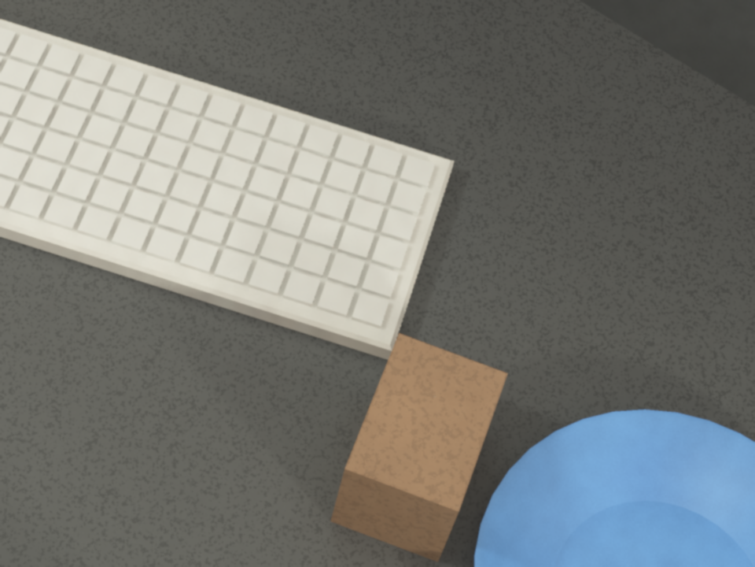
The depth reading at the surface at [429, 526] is 86.3 cm.
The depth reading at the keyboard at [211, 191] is 96.9 cm.
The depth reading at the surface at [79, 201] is 95.8 cm.
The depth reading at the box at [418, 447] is 85.4 cm.
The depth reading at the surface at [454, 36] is 107.1 cm.
